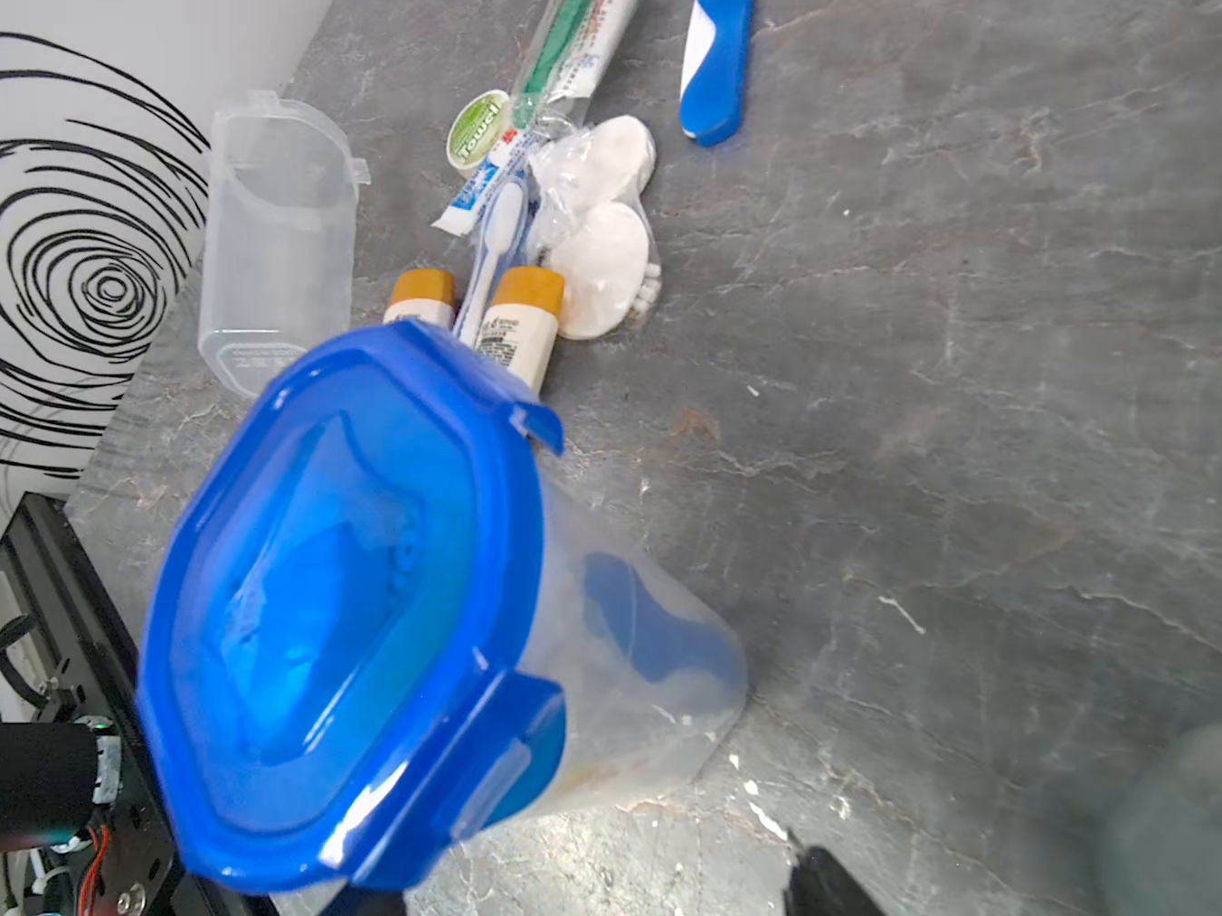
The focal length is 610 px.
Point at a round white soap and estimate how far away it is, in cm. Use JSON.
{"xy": [601, 257], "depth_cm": 26.9}
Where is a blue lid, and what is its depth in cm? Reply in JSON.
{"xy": [347, 724], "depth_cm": 8.4}
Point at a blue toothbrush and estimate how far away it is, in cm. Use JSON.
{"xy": [715, 57], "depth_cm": 26.9}
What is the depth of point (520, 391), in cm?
9.7
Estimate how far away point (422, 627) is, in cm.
8.3
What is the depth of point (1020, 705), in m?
0.17
